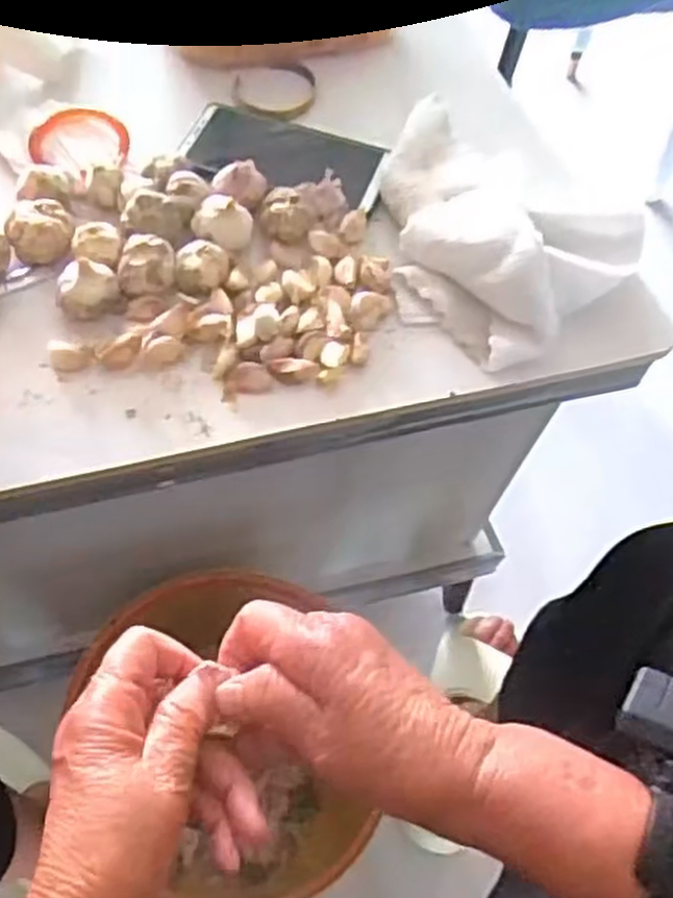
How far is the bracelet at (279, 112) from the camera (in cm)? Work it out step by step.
Edge pixels: (230, 91), (317, 91)
Real size ≈ 7.0 cm
Apparent size = 317 - 230 = 87 px
Focal length ≈ 800 px
Depth = focal length · real size / apparent size = 800 · 7.0 / 87 = 64.4 cm
